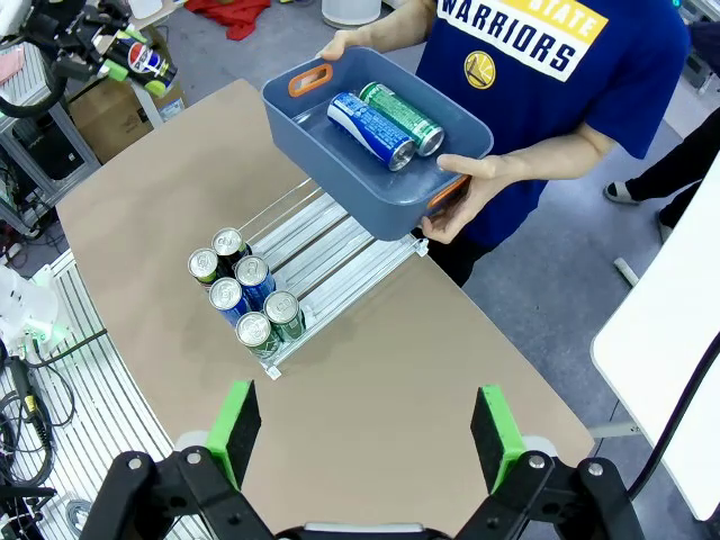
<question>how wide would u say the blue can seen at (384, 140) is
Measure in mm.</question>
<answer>47 millimeters.</answer>
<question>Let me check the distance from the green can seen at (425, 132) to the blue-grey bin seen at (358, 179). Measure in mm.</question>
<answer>136 millimeters.</answer>
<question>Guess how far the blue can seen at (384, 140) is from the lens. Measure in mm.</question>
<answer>524 millimeters.</answer>
